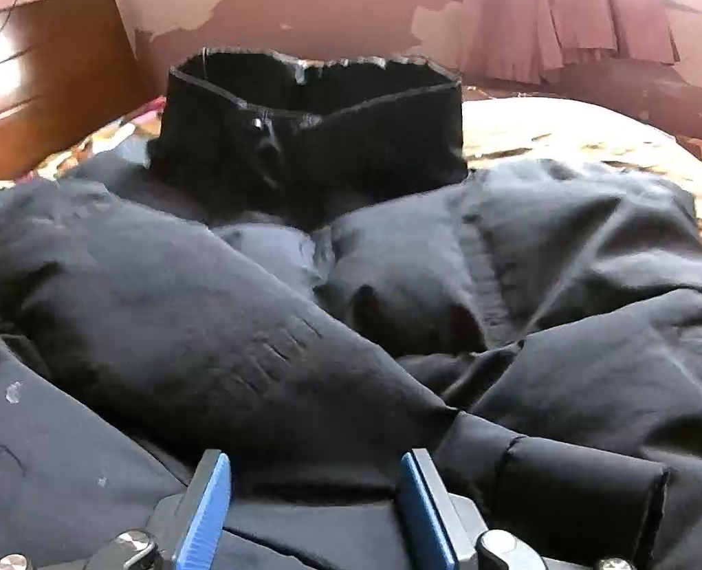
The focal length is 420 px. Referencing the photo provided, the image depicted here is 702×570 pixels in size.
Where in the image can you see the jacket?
(377,315)

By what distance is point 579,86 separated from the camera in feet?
2.49

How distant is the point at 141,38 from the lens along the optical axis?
114.3 cm

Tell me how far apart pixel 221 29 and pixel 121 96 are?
0.39 meters

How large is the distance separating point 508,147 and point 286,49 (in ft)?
3.07

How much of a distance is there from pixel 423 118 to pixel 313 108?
11.1cm

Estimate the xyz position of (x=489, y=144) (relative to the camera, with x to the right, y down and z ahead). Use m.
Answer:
(0.115, -0.118, 0.324)

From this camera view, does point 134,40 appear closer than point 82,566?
No

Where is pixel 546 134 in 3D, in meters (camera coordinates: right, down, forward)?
(0.166, -0.132, 0.316)

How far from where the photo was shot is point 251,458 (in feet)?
0.35

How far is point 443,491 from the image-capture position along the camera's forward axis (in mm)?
81

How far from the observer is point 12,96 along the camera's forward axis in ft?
2.44

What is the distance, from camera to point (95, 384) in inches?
4.30

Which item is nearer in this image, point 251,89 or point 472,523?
point 472,523

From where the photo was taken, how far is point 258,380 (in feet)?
0.36

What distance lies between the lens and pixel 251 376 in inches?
4.35

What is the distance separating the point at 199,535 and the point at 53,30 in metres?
1.35
